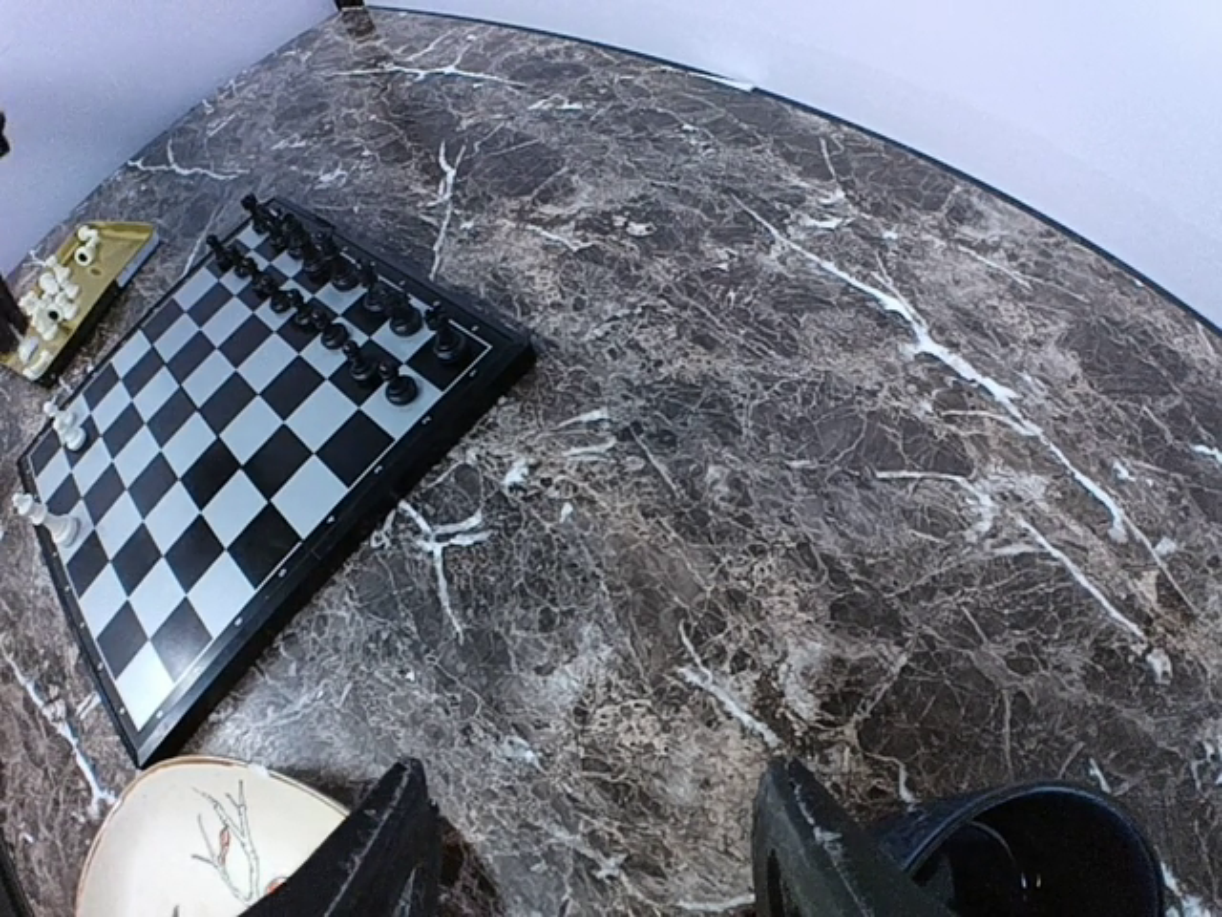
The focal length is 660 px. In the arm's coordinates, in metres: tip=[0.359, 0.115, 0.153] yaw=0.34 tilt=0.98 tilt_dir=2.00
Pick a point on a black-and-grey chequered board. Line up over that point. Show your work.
Black-and-grey chequered board: pixel (235, 430)
Where the gripper would land: (652, 800)
Error right in the image ≈ -0.213 m
Error up in the image ≈ 0.170 m
Image right, in the arm's axes = (cos(yaw), sin(yaw)) = (cos(0.34), sin(0.34)) = (0.943, 0.333)
Image up, in the arm's axes = (-sin(yaw), cos(yaw)) = (-0.333, 0.943)
Move = error right · image right + error up · image up = -0.213 · (0.943, 0.333) + 0.170 · (-0.333, 0.943) = (-0.257, 0.089) m
Goal = tip + move = (0.359, 0.115) + (-0.257, 0.089) = (0.102, 0.204) m
Distance to move = √((-0.257)² + 0.089²) = 0.272 m
Lined up already (within 0.02 m)? 0.272 ≥ 0.02, so no
